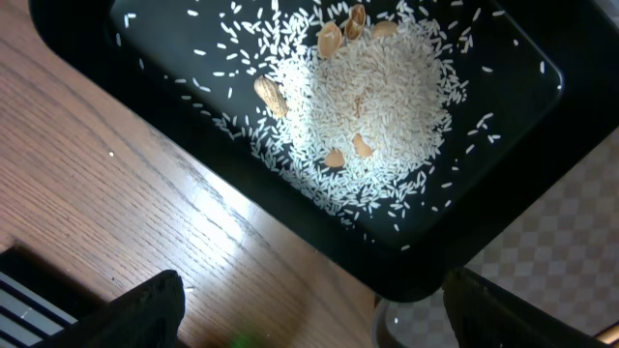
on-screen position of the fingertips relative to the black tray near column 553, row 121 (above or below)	below
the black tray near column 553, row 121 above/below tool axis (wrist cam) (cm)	1.6 up
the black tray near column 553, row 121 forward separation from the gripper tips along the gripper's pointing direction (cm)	12.2
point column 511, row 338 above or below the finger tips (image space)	below
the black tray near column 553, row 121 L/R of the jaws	right
